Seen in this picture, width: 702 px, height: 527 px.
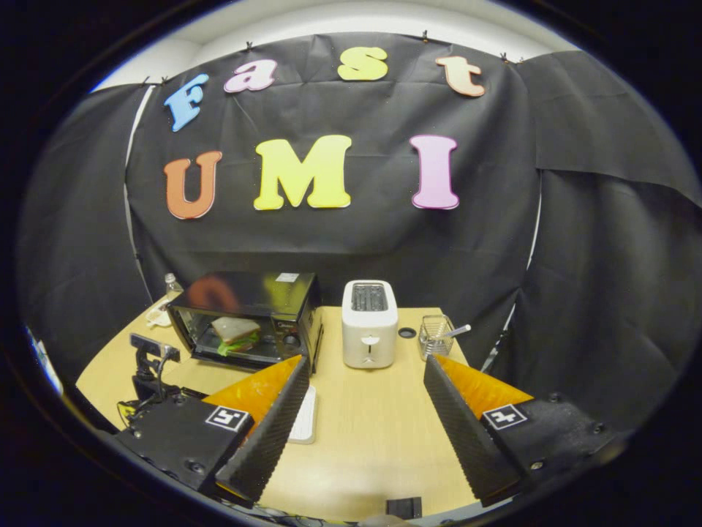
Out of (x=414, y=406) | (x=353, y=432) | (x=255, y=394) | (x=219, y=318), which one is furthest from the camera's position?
(x=219, y=318)

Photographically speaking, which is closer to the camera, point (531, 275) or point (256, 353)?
point (256, 353)

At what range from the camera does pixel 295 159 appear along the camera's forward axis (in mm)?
747

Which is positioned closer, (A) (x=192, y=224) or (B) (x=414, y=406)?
(B) (x=414, y=406)

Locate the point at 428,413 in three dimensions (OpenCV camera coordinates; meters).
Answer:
(0.148, 0.330, 0.349)

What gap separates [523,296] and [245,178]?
122.0 cm

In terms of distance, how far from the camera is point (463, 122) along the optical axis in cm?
63.4

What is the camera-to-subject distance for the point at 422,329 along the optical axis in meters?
0.542

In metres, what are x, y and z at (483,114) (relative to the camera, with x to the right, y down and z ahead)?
(0.492, -0.644, 0.603)

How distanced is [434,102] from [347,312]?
865 mm

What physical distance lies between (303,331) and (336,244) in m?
0.447

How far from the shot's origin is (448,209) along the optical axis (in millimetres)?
743

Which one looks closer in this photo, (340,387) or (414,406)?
(414,406)

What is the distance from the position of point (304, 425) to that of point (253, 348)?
26.0cm

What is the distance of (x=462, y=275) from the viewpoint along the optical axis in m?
0.802

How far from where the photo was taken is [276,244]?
82.8 cm

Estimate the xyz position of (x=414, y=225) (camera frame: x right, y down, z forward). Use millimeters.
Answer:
(214, -146, 769)

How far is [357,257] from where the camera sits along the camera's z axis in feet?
2.675

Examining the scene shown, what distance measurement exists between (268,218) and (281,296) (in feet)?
1.454

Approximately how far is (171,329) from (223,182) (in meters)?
0.635

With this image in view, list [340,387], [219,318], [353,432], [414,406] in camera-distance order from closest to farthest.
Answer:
[353,432] < [414,406] < [340,387] < [219,318]

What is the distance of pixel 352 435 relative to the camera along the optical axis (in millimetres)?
308

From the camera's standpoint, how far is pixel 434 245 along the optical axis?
2.569ft
